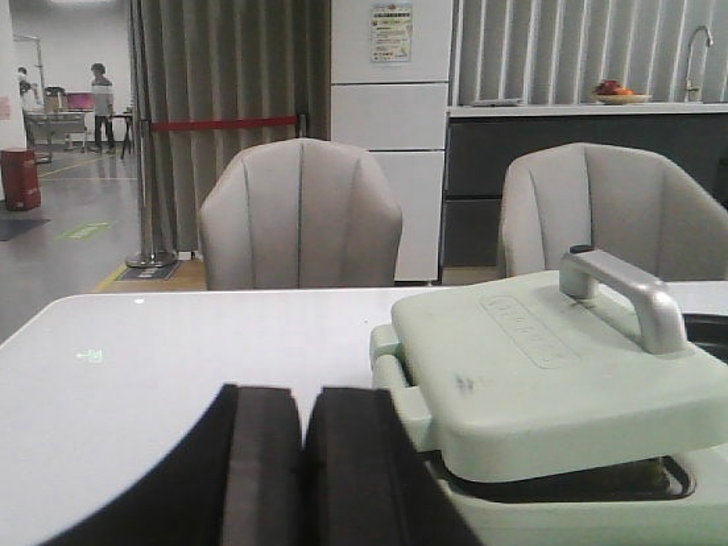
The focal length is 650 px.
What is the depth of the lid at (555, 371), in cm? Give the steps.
Physical span ≈ 15.9 cm
Edges: (422, 395), (695, 347)
Apparent span = √((695 - 422)² + (395 - 347)²) = 277 px
Depth = focal length · physical span / apparent span = 650 · 15.9 / 277 = 37.3 cm
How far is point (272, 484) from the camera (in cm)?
8.7
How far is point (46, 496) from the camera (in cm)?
46.8
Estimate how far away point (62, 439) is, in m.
0.544
